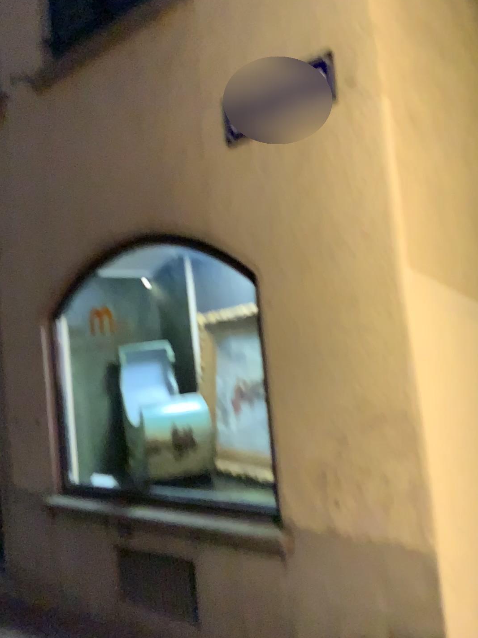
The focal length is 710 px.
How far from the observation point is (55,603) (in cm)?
435

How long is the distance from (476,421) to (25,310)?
281 cm

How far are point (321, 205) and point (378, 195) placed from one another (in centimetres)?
30

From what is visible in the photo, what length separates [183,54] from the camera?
134 inches

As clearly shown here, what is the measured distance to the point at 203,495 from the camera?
139 inches

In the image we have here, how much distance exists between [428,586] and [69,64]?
334 cm

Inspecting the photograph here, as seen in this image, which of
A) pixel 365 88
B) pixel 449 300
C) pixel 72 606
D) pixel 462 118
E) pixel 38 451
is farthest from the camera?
pixel 38 451

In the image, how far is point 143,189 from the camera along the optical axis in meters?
3.71

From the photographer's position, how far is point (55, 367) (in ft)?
14.9

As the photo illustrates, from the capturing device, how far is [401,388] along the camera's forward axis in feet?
8.47

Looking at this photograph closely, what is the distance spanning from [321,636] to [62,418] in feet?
7.54

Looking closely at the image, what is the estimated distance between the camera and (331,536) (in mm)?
2870

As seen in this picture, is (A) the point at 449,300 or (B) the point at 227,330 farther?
(B) the point at 227,330

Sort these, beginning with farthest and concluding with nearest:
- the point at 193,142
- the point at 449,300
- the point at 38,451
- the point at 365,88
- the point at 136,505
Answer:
the point at 38,451 → the point at 136,505 → the point at 193,142 → the point at 449,300 → the point at 365,88

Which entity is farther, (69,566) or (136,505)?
(69,566)

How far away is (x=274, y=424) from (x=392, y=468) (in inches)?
23.6

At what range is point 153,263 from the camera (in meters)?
3.92

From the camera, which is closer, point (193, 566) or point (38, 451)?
point (193, 566)

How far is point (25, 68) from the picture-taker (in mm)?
4396

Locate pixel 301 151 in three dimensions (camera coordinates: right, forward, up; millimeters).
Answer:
(257, 2898, 687)

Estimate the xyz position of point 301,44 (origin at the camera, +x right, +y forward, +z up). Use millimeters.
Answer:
(255, 2863, 1124)

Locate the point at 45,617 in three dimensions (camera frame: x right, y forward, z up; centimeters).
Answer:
(-109, 408, -167)

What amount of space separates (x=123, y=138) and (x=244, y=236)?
3.64 ft
